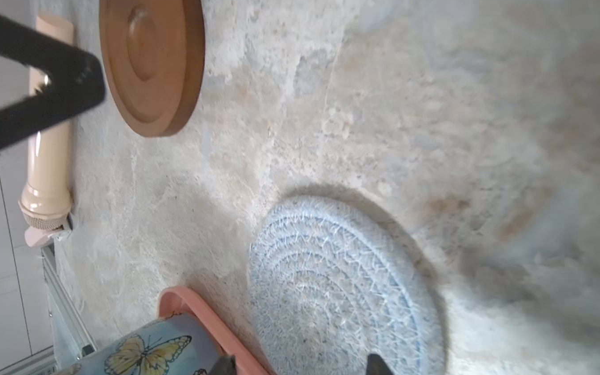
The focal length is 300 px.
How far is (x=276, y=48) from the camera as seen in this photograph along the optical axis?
13.3cm

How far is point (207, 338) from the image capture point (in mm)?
197

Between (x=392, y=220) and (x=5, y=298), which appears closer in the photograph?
(x=392, y=220)

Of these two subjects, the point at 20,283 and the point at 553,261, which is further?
the point at 20,283

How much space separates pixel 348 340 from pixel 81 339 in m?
0.57

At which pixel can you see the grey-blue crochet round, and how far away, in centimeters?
(347, 307), 13.3 centimeters

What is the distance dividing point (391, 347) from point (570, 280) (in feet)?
0.21

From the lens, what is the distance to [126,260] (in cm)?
30.0

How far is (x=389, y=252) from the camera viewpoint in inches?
4.50

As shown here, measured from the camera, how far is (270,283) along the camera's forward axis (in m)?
0.16

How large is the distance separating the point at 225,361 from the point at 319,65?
0.10 metres

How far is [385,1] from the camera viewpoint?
103 mm

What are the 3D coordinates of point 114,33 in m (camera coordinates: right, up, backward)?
(-0.128, 0.098, -0.208)

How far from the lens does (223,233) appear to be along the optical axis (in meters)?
0.18

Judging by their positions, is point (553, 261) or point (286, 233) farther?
point (286, 233)

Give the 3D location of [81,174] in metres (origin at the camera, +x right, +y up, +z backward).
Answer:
(-0.248, 0.013, -0.334)

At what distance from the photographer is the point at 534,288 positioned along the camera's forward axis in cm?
9.0

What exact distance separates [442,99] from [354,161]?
3.6cm
